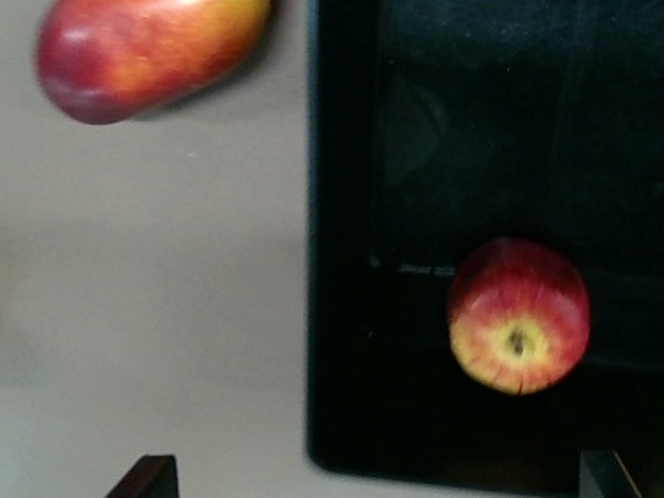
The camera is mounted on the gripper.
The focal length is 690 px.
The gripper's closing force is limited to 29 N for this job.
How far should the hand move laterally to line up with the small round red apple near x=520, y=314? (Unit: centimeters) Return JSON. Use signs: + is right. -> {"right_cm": 5.3}
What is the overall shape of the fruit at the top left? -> Elongated oval
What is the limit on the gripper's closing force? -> 29 N
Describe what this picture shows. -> A red and yellow apple sits in a black tray on a pale surface, with a mango-like red and yellow fruit outside the tray and dark gripper tips at the bottom edge.
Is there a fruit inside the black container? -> Yes, there is one fruit inside it.
